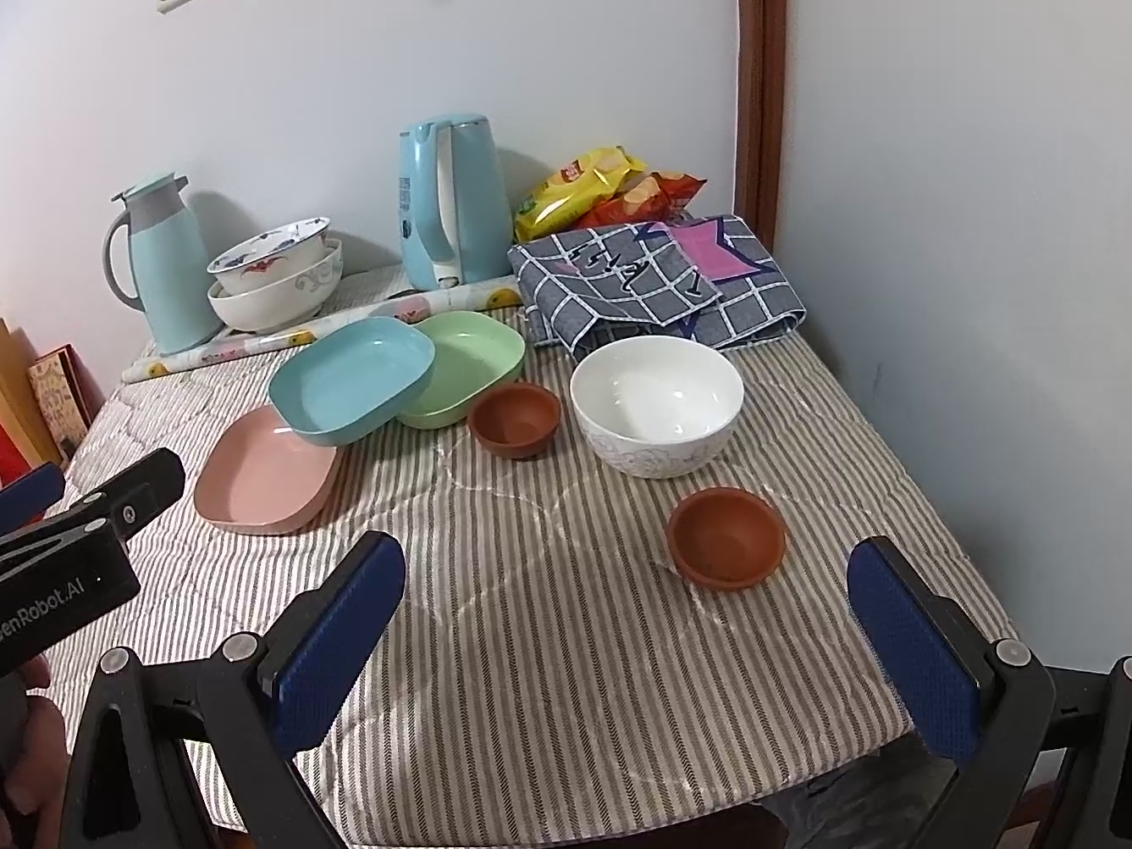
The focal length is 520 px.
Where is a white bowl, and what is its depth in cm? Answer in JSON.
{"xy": [656, 404], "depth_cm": 41.2}
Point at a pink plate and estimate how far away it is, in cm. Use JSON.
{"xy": [266, 481], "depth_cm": 36.6}
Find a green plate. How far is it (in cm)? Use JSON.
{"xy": [477, 355], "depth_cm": 50.1}
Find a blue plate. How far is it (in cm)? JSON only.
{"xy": [350, 381], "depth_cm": 41.6}
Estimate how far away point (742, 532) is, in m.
0.326
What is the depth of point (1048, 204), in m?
0.294
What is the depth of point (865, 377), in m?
0.612
